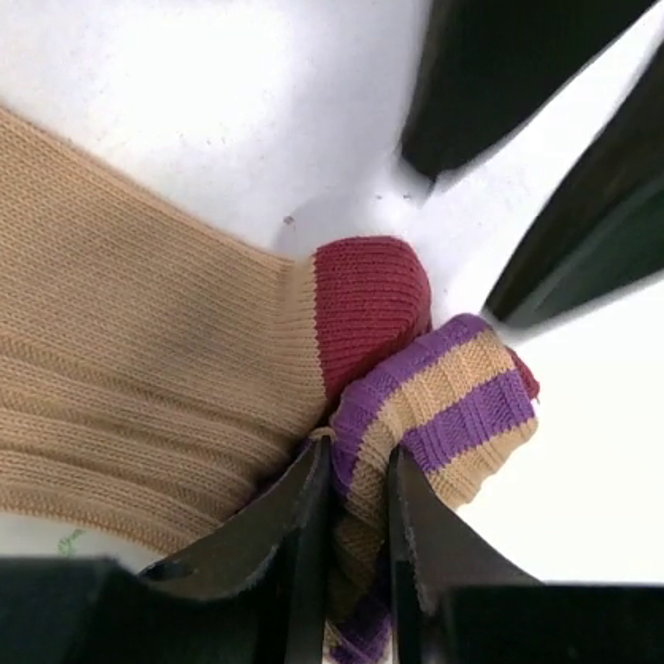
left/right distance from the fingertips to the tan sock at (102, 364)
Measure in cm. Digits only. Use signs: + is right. -5.7
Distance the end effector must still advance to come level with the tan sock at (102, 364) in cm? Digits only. 0.8
